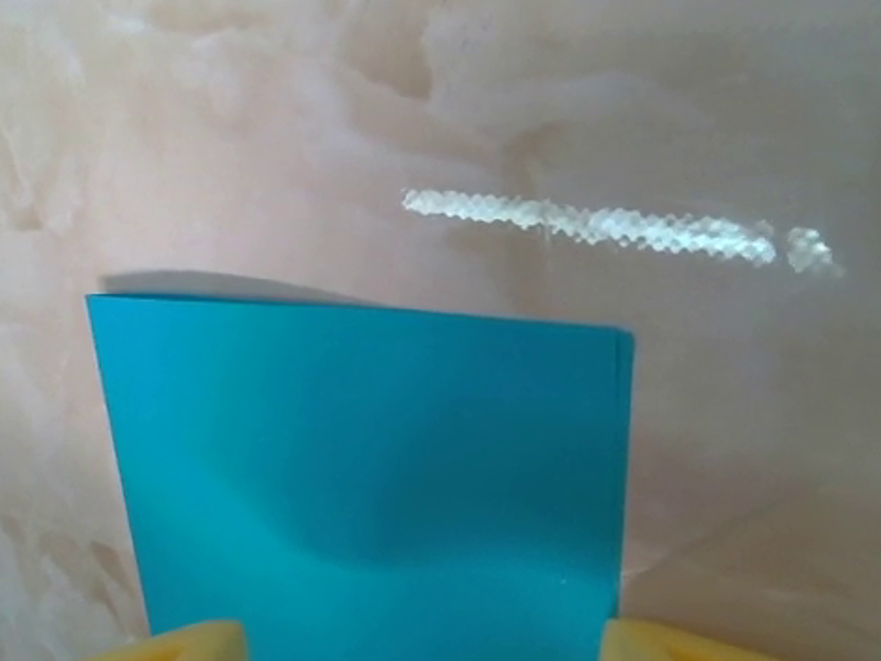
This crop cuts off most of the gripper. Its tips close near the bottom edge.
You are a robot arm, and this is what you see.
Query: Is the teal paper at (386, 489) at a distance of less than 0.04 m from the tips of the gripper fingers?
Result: Yep
